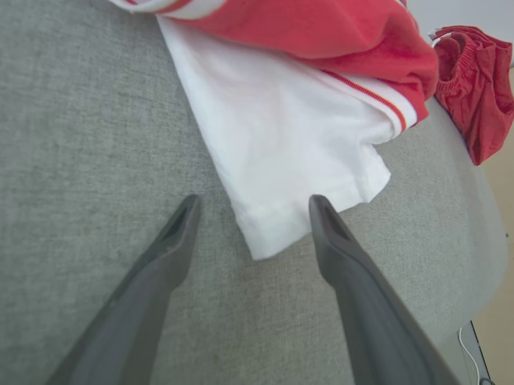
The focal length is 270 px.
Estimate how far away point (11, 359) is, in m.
0.06
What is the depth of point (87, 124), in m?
0.08
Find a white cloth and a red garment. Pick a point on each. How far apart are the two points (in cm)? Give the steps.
White cloth: at (290, 130), depth ≈ 12.8 cm
Red garment: at (473, 94), depth ≈ 31.4 cm
Offset across the image ≈ 26.2 cm
Depth offset = 31.4 - 12.8 = 18.6 cm
Straight-line distance = sqrt(offset across the image^2 + depth offset^2) = sqrt(26.2^2 + 18.6^2) = 32.1 cm
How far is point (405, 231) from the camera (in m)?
0.19
